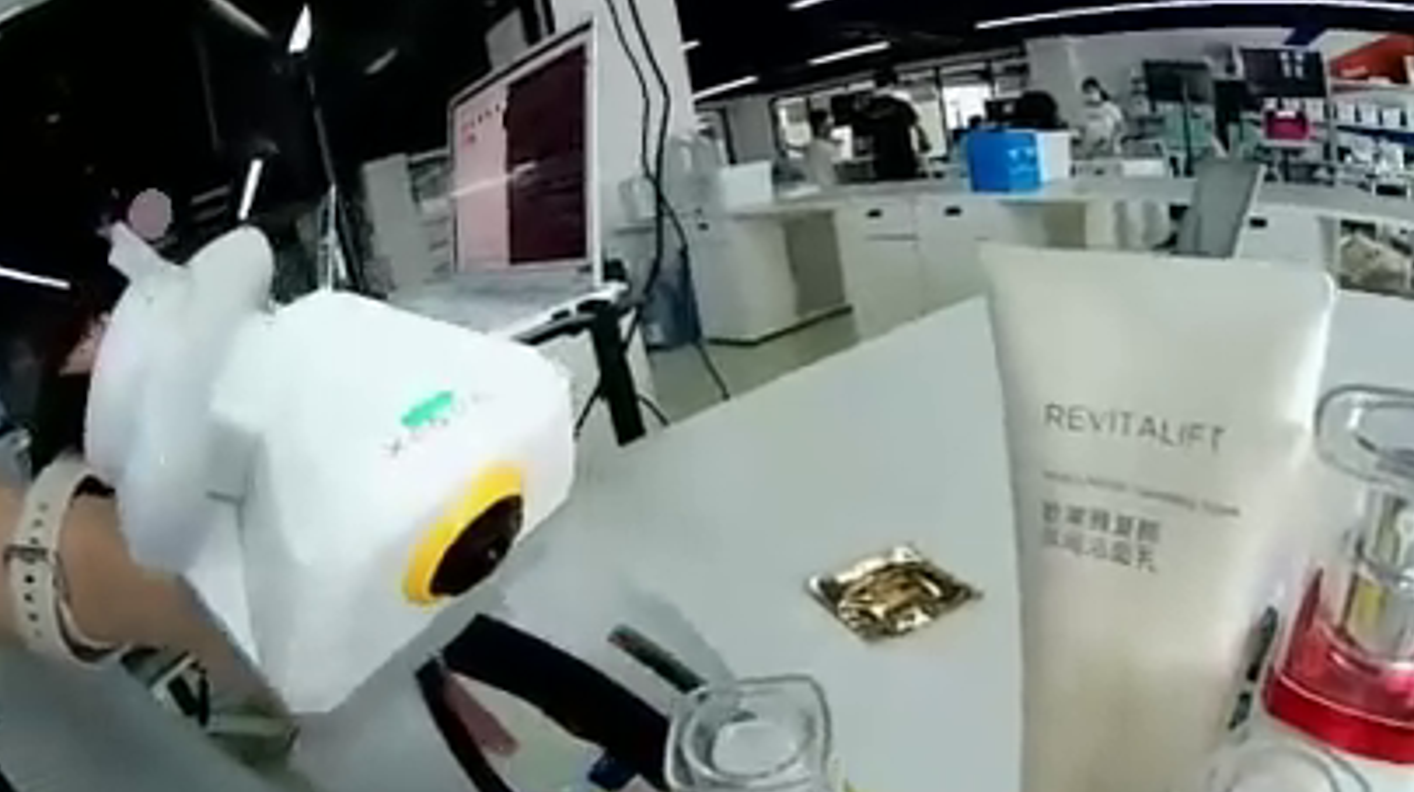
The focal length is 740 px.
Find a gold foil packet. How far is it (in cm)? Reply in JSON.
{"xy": [892, 591], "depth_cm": 36.1}
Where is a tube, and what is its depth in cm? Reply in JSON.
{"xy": [1164, 375], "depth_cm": 10.2}
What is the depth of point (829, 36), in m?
4.76
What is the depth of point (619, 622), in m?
0.17
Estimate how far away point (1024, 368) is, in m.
0.12
